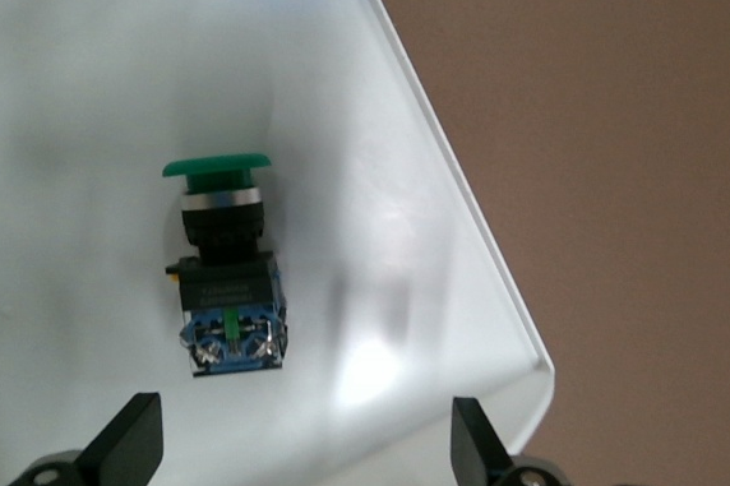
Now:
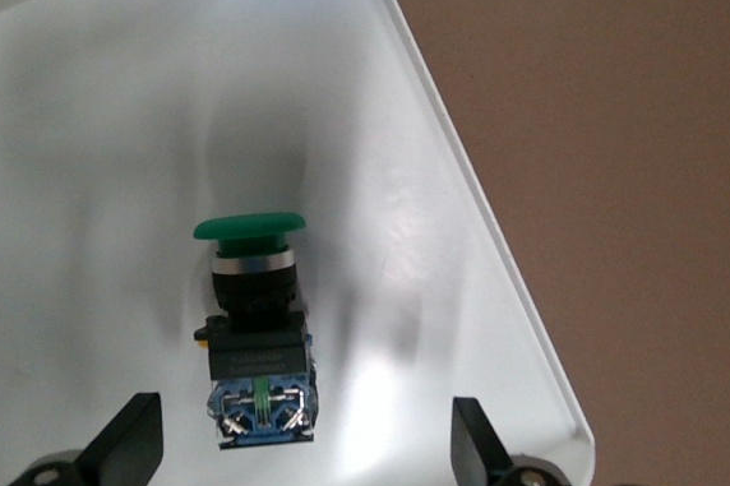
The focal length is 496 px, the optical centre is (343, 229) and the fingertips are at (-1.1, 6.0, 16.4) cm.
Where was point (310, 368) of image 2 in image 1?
[280, 303]
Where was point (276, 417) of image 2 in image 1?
[246, 346]
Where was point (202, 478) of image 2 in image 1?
[178, 406]
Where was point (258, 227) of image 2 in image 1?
[224, 163]
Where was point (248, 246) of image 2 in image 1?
[214, 182]
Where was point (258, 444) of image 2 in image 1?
[229, 372]
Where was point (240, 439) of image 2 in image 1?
[212, 367]
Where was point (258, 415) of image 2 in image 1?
[229, 344]
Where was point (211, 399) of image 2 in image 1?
[183, 330]
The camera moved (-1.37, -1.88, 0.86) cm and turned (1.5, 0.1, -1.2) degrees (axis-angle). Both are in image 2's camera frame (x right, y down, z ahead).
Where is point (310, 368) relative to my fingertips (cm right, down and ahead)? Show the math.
Same point in image 1: (280, 303)
Lens distortion: small
Without the rotation = (280, 303) rotated by (-1.5, -0.1, 1.2) degrees = (277, 315)
Parallax in y = 315 - 368 = -53 px
Pixels from centre = 315 - 229 = 86 px
Depth = (focal length · move down - pixels from centre · move ahead) / parallax = (496 · (-1.88) - 86 · 0.86) / (-53) = (-932.48 - 73.96) / (-53) = -1006.44 / (-53) = 19.0 cm
Right of the camera = (x - centre x) · depth / focal length = (310 - 343) · 19.0 / 496 = -1.3 cm
Down from the camera = (y - centre y) · depth / focal length = (368 - 229) · 19.0 / 496 = 5.3 cm
From the fingertips = (right, down, depth) - fingertips = (-1.3, 5.3, 19.0) - (-1.1, 6.0, 16.4) = (-0.2, -0.7, 2.6) cm
Between the fingers? no
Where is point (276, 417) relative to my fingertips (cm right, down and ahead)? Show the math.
Same point in image 1: (246, 346)
Lens distortion: small
Without the rotation = (246, 346) rotated by (-1.5, -0.1, 1.2) degrees = (242, 358)
Parallax in y = 358 - 417 = -59 px
Pixels from centre = 358 - 229 = 129 px
Depth = (focal length · move down - pixels from centre · move ahead) / parallax = (496 · (-1.88) - 129 · 0.86) / (-59) = (-932.48 - 110.94) / (-59) = -1043.42 / (-59) = 17.7 cm
Right of the camera = (x - centre x) · depth / focal length = (276 - 343) · 17.7 / 496 = -2.4 cm
Down from the camera = (y - centre y) · depth / focal length = (417 - 229) · 17.7 / 496 = 6.7 cm
From the fingertips = (right, down, depth) - fingertips = (-2.4, 6.7, 17.7) - (-1.1, 6.0, 16.4) = (-1.3, 0.7, 1.3) cm
Between the fingers? maybe
